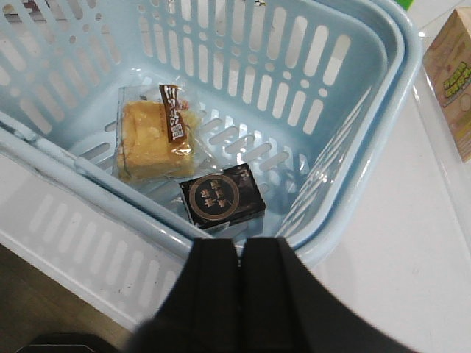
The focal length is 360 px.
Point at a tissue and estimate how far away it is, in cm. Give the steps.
Pixel: (222, 197)
Edges: (186, 210), (258, 188)
Span in pixels = √((258 - 186)² + (210 - 188)²) = 75 px
Actual span ≈ 7.3 cm
Distance = focal length · actual span / span in pixels = 360 · 7.3 / 75 = 35.0 cm
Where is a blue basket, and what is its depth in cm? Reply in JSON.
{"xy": [368, 177], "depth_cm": 19.9}
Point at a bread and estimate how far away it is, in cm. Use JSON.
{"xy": [153, 140], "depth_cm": 35.7}
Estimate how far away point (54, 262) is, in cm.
35.5
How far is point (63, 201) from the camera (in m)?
0.384
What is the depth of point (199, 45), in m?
0.382
